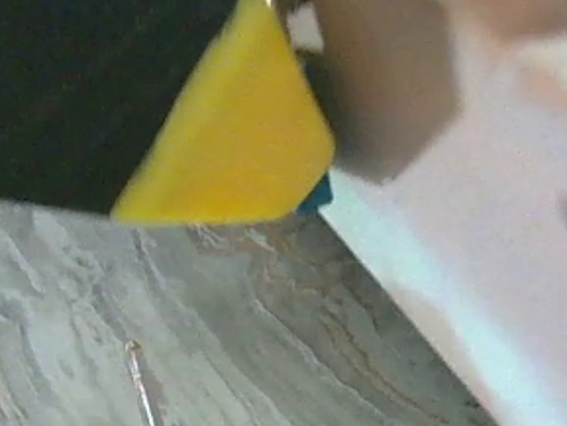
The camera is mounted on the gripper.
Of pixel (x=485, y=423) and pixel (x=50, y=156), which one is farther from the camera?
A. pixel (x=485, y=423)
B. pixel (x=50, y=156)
A
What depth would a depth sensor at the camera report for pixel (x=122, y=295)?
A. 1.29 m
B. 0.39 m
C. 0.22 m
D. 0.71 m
C
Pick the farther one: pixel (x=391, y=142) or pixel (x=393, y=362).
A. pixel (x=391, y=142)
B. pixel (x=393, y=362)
B
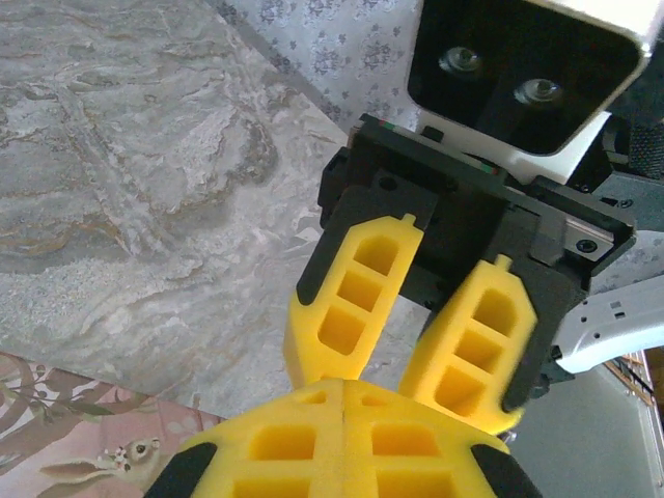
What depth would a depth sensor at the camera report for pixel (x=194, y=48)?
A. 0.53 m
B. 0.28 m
A
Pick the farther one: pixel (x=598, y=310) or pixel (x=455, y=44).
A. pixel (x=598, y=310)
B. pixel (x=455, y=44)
A
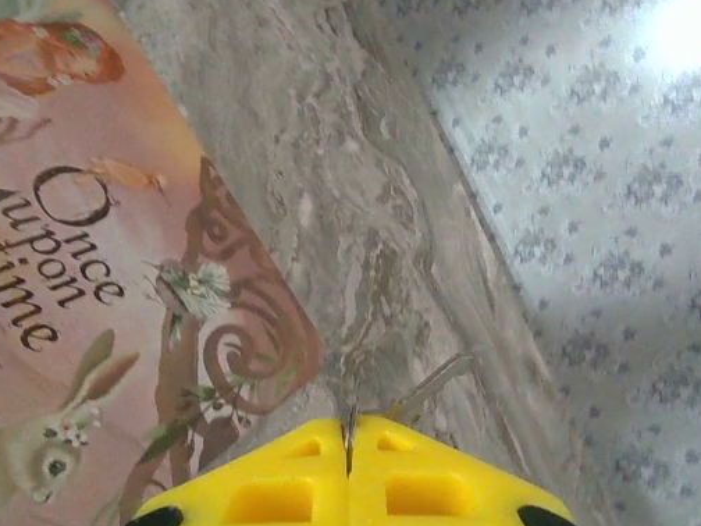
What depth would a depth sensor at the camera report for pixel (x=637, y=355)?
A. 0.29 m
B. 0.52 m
B
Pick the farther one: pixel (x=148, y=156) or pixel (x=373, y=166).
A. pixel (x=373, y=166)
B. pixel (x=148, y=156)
A
